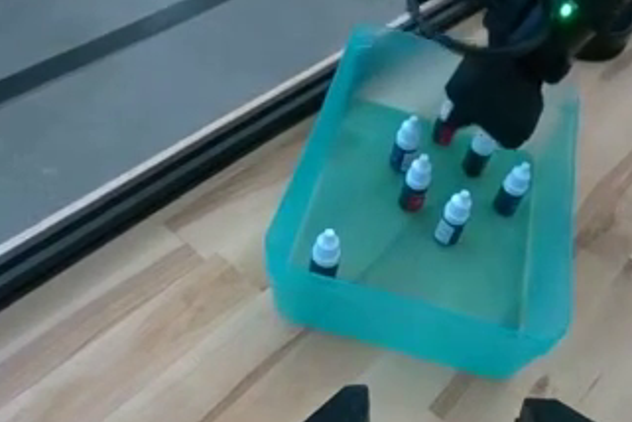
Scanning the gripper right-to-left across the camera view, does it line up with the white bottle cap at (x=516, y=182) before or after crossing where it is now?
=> before
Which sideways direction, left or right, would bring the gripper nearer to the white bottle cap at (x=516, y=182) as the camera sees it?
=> right
